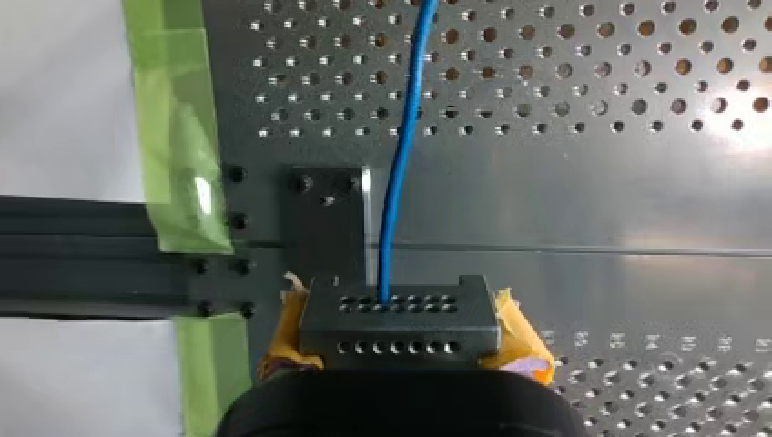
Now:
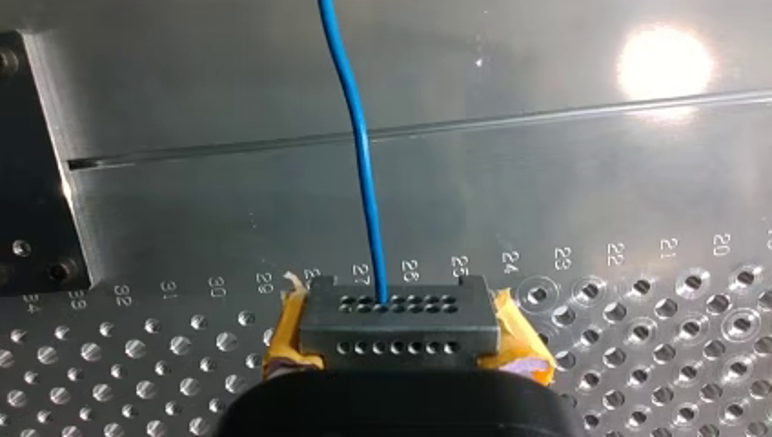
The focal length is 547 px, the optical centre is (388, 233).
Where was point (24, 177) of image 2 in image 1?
[342, 251]
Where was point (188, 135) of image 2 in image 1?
[450, 237]
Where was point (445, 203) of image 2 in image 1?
[612, 297]
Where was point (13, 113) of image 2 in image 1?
[345, 213]
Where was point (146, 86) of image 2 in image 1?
[430, 206]
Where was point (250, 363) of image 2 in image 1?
hidden
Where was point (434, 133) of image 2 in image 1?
[612, 254]
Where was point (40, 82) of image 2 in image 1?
[366, 197]
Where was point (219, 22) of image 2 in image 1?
[484, 174]
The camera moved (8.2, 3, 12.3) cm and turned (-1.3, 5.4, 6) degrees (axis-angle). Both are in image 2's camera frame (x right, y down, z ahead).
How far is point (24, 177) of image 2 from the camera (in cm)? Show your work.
Match in image 1: (342, 251)
Lens distortion: small
With the camera's turn undone = (342, 251) rotated by (1.3, -5.4, -6) degrees = (291, 246)
Disparity in x = 291 - 24 = 267 px
Pixels from centre = 291 - 388 = -97 px
Depth = (focal length * move right - pixels from centre * move ahead) / disparity = (547 * 8.2 - (-97) * 12.3) / 267 = (4485.4 - (-1193.1)) / 267 = 5678.5 / 267 = 21.3 cm
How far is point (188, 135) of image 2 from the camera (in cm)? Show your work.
Match in image 1: (450, 237)
Lens distortion: small
With the camera's turn undone = (450, 237) rotated by (1.3, -5.4, -6) degrees = (398, 221)
Disparity in x = 398 - 188 = 210 px
Pixels from centre = 398 - 388 = 10 px
Depth = (focal length * move right - pixels from centre * move ahead) / disparity = (547 * 8.2 - 10 * 12.3) / 210 = (4485.4 - 123) / 210 = 4362.4 / 210 = 20.8 cm
